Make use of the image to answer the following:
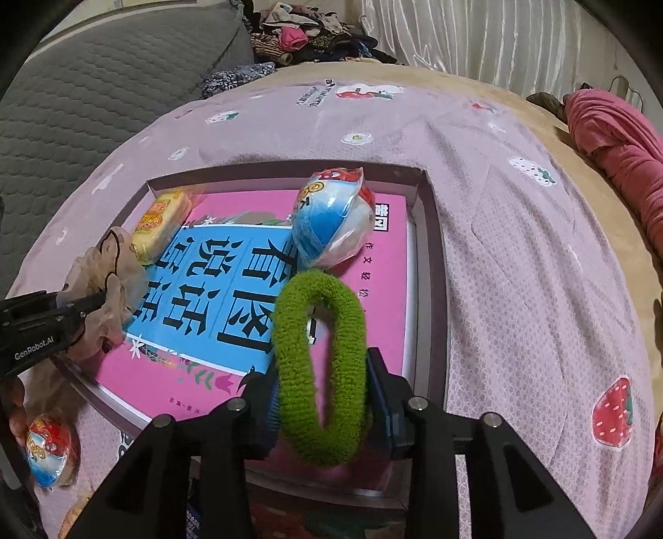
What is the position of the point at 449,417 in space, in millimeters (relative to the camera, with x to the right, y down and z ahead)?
(41, 44, 72)

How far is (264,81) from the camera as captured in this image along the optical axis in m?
0.71

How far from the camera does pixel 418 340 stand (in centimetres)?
13.1

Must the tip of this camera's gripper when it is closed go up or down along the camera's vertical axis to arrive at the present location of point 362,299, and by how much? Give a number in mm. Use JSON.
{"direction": "up", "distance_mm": 30}

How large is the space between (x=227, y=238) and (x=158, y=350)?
10.3 cm

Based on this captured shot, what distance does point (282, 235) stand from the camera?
0.618ft

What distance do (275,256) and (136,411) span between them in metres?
0.15

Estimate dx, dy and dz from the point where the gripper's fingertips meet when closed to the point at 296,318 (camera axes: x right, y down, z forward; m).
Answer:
(-0.015, -0.024, -0.018)

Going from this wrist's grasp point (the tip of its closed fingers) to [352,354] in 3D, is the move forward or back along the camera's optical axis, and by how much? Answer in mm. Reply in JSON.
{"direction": "back", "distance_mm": 23}

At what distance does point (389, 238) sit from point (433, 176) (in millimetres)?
97

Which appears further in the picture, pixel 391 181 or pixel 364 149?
pixel 364 149

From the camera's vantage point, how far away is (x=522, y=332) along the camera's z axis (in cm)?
12.8

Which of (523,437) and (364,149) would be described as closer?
(523,437)

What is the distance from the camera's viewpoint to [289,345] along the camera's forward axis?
103 millimetres

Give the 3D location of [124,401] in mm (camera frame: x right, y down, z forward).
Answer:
(-144, 79, 122)

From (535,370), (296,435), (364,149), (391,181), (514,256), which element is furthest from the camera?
(364,149)

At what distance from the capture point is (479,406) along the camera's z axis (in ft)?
0.36

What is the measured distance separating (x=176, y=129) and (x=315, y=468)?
60.9 cm

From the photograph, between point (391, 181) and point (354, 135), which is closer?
point (391, 181)

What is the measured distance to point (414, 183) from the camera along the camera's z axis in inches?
7.42

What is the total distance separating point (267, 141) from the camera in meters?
0.27

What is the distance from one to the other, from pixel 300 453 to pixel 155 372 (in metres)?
0.12

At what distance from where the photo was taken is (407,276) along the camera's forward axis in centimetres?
15.7

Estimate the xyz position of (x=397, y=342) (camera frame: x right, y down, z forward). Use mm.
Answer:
(37, 29, 134)

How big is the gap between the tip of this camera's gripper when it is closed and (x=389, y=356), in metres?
0.03

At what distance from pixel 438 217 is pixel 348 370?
0.362 feet

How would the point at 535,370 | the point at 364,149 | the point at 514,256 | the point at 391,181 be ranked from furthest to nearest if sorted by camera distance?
the point at 364,149 → the point at 391,181 → the point at 514,256 → the point at 535,370
